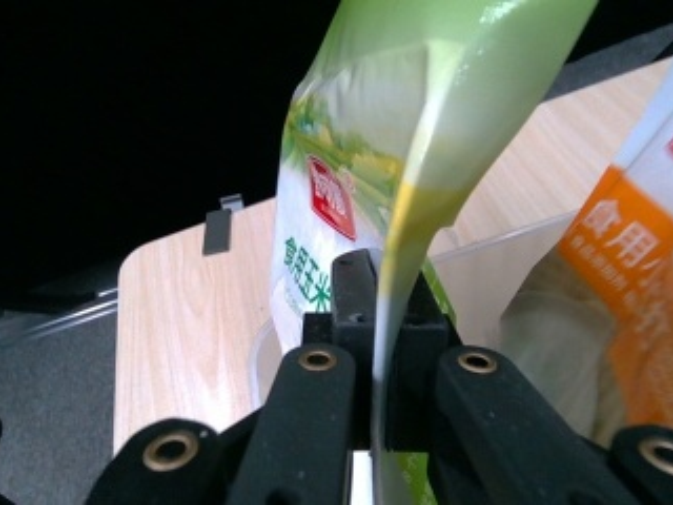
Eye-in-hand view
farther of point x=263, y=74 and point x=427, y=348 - point x=263, y=74
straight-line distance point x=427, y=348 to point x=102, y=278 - 134.2 cm
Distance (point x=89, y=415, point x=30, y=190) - 51.9 cm
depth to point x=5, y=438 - 102.9 cm
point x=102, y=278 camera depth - 124.2 cm
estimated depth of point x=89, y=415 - 102.4 cm
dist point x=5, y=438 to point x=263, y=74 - 100.6 cm
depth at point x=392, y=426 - 7.9 cm
